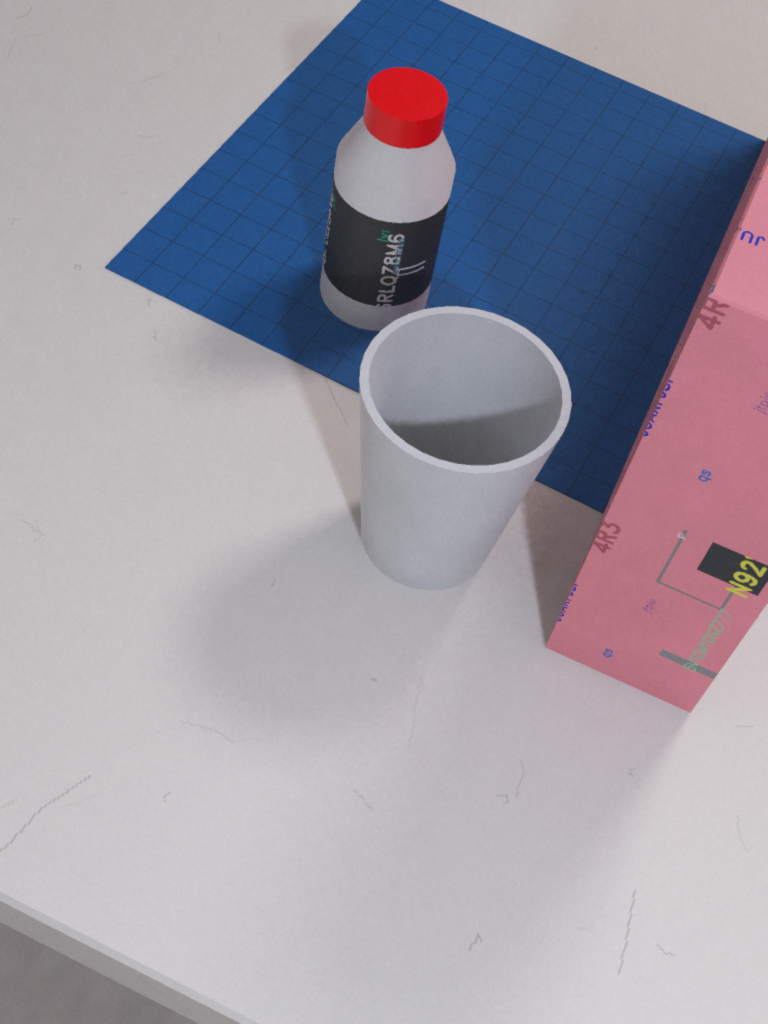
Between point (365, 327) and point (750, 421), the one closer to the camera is point (750, 421).
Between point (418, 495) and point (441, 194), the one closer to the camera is point (418, 495).
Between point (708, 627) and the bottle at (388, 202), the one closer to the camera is point (708, 627).
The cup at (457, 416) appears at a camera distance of 501 millimeters.
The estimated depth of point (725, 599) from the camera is 434 millimeters.
